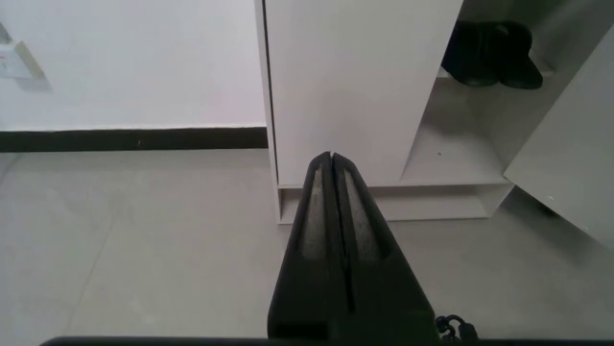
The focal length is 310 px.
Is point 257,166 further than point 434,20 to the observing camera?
Yes

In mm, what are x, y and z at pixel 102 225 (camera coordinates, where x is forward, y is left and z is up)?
(812, 528, -128)

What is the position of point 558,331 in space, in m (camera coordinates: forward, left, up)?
(0.668, -0.543, -0.332)

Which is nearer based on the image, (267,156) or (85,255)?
(85,255)

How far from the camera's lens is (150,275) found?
0.729m

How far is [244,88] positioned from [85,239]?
1.823ft

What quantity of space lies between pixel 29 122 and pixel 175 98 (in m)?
0.441

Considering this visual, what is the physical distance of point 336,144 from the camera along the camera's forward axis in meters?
0.605

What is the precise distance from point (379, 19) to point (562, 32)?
407mm

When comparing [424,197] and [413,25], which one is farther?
[424,197]

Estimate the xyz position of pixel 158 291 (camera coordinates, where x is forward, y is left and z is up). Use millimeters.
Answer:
(705, 330, -260)

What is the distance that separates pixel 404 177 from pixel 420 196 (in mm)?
164

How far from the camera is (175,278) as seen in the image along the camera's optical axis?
72.5 cm

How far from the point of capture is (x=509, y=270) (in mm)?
756

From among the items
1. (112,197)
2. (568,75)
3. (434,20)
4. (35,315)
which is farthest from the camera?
(112,197)

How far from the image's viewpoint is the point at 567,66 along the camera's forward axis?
1.880ft

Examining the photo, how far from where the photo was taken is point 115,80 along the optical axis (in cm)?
81.6

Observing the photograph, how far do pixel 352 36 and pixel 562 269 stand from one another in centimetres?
76.9

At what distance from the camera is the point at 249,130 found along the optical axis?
935 mm

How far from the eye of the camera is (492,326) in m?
0.671

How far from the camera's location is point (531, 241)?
0.807 m

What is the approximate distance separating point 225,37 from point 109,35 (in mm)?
270

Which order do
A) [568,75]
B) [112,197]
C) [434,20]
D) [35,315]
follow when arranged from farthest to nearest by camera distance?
[112,197]
[35,315]
[568,75]
[434,20]
